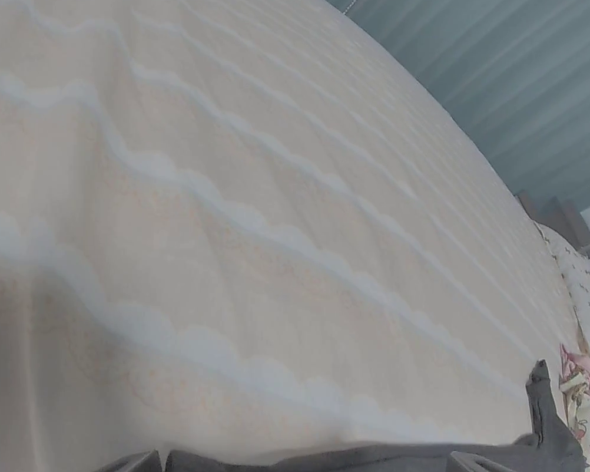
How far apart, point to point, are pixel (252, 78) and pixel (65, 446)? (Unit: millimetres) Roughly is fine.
281
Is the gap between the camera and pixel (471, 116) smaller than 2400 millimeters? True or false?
True
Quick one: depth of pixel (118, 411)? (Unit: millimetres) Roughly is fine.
80
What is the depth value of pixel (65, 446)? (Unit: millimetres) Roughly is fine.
64
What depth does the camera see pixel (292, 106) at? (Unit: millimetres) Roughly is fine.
269
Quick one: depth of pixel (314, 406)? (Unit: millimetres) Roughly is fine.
121
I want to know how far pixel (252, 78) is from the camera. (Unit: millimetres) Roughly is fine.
262
